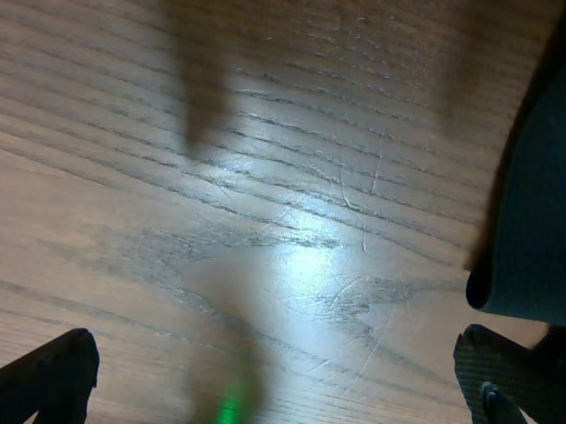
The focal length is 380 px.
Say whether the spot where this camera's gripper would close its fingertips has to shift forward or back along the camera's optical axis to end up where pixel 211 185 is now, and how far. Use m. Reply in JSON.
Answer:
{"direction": "forward", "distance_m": 0.046}

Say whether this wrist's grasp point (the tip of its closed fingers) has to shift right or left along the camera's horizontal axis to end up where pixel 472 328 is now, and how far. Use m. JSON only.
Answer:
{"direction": "right", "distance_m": 0.047}

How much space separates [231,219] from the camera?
149 millimetres

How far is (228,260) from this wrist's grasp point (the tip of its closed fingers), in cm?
6.9

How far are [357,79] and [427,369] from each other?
0.15 meters

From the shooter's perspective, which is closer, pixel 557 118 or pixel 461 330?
pixel 557 118

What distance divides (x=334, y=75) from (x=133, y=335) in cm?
15.4

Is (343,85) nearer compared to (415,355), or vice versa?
(343,85)

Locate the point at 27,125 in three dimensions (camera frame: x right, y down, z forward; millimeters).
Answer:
(-90, -31, 133)

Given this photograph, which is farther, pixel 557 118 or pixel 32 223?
pixel 32 223

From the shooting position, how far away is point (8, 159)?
0.460 ft

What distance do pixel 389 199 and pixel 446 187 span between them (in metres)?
0.02

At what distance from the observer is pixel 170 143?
0.13 meters

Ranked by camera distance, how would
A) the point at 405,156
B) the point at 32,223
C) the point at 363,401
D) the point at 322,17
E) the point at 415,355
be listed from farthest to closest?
the point at 363,401 → the point at 415,355 → the point at 32,223 → the point at 405,156 → the point at 322,17

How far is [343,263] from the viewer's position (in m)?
0.16

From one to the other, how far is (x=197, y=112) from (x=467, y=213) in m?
0.10

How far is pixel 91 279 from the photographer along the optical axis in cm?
17.1

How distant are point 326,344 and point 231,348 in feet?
0.15

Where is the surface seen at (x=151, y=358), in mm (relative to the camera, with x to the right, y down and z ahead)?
(-69, 77, 198)

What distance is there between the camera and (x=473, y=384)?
3.48 inches

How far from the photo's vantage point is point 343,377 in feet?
0.64

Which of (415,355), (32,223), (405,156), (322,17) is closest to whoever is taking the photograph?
(322,17)

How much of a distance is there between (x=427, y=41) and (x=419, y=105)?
1.9 cm

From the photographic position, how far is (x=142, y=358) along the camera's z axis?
0.650 feet

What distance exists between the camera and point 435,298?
16.4 centimetres

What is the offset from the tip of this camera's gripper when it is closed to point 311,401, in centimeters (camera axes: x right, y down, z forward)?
(1.8, 7.0, 11.4)

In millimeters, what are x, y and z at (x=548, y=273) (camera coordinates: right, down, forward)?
(102, 24, 148)
